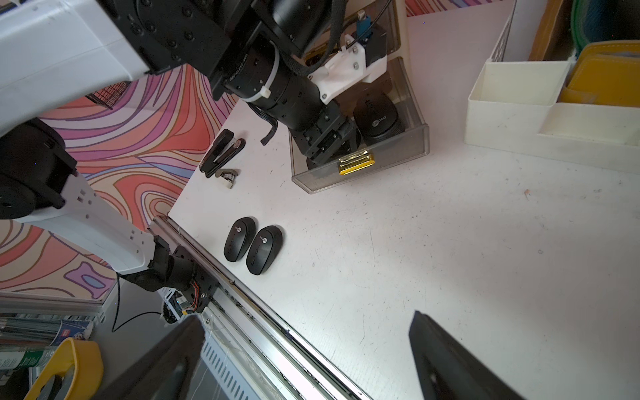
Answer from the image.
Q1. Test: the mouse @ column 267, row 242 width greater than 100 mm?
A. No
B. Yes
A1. A

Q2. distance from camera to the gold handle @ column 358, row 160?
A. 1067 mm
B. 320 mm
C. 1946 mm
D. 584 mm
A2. B

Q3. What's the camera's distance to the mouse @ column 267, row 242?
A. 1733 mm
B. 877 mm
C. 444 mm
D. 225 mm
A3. C

